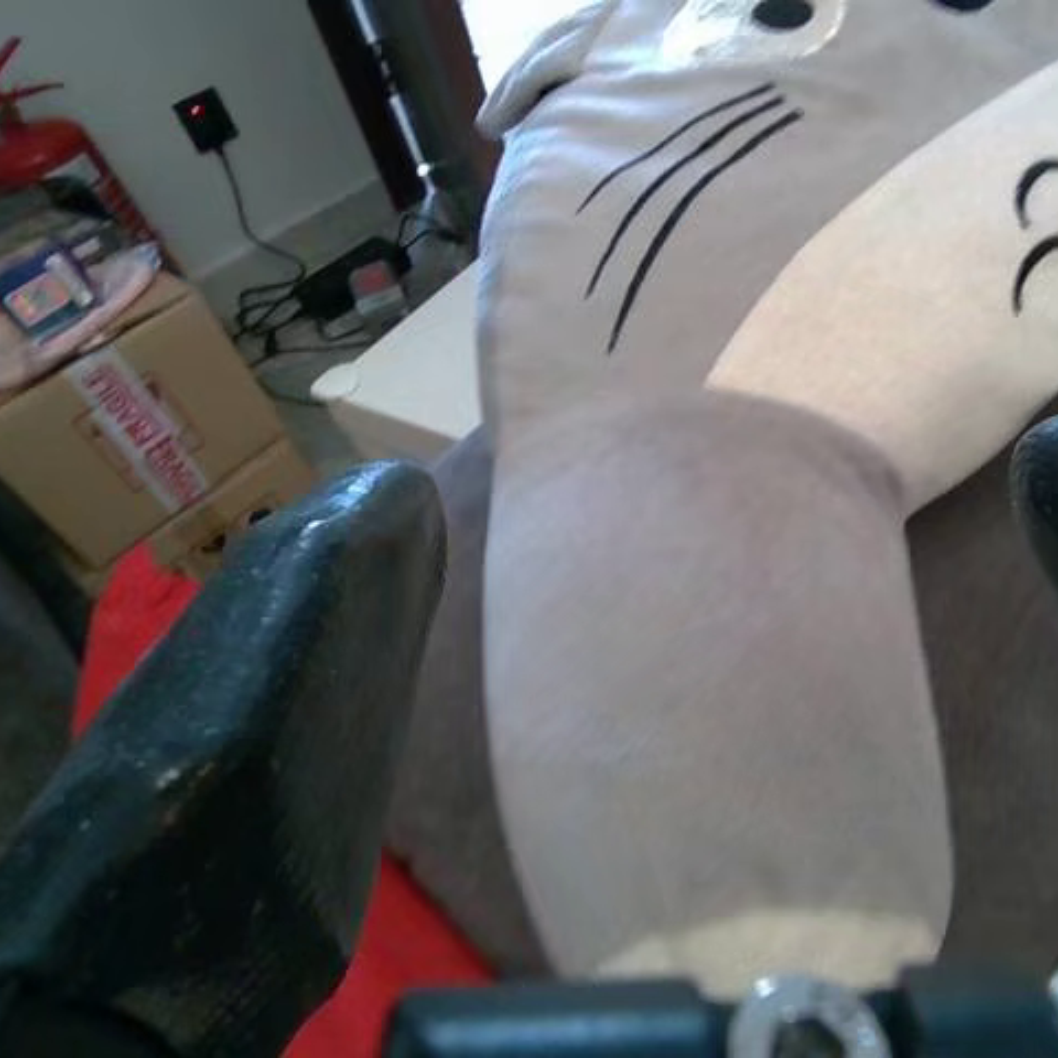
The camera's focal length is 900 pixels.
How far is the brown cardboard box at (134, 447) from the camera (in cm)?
86.5
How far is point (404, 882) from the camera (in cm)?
28.8
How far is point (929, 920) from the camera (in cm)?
17.9
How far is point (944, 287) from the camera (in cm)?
25.6
